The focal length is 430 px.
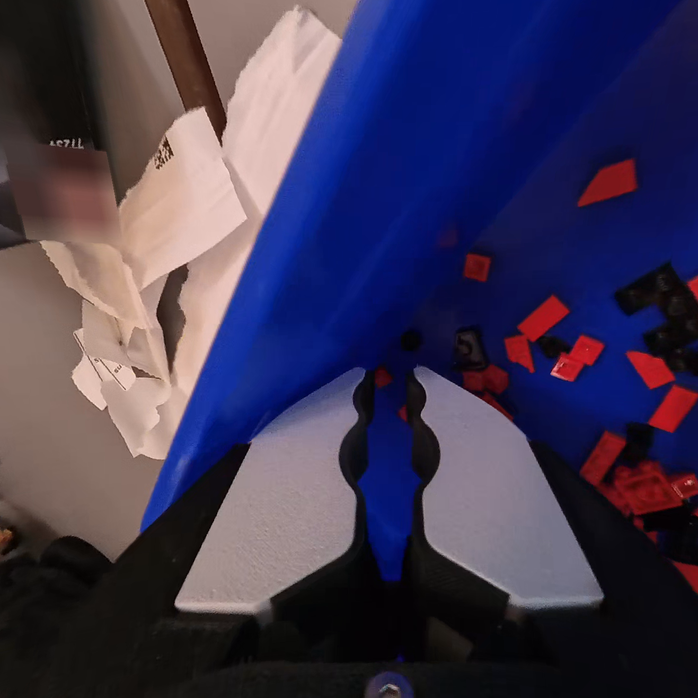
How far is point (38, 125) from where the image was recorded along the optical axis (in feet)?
0.560

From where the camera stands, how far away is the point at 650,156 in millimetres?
110

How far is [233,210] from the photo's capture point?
16.4 cm

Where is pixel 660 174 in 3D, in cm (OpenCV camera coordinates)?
(8.2, -4.5, 11.0)

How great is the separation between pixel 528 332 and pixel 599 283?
0.084ft

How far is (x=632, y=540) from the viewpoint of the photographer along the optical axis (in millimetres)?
64

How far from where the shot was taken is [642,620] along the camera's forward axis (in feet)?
0.171

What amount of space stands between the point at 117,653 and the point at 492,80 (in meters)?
0.092

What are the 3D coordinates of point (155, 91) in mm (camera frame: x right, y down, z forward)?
(-68, -90, 176)

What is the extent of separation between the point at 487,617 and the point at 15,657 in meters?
0.424

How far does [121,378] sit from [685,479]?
25.0 cm

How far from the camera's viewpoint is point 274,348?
7.7cm

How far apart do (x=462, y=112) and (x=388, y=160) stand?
1.4 centimetres

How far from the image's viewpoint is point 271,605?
0.061 m

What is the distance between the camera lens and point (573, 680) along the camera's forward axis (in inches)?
1.73

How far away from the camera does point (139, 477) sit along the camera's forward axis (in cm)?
30.8

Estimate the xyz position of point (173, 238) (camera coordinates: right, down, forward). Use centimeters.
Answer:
(-6.4, -3.9, 17.5)
